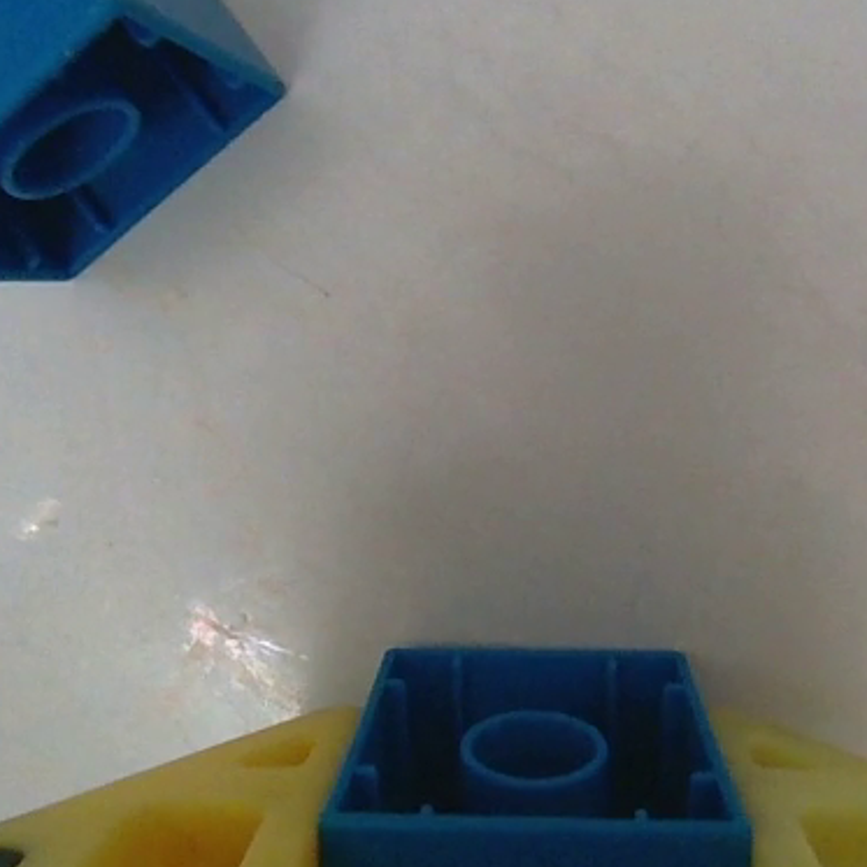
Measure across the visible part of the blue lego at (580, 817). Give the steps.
Physical size ≈ 3.1 cm
Endpoints: (321, 817), (744, 817)
Size in the image = 744 - 321 = 423 px
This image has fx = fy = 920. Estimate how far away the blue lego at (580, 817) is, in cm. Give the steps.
Distance from the camera = focal length · physical size / size in the image = 920 · 3.1 / 423 = 6.7 cm
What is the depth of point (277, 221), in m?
0.092
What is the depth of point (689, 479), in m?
0.092
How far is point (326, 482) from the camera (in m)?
0.096
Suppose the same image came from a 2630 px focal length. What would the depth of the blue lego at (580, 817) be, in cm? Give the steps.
Distance from the camera = focal length · physical size / size in the image = 2630 · 3.1 / 423 = 19.3 cm
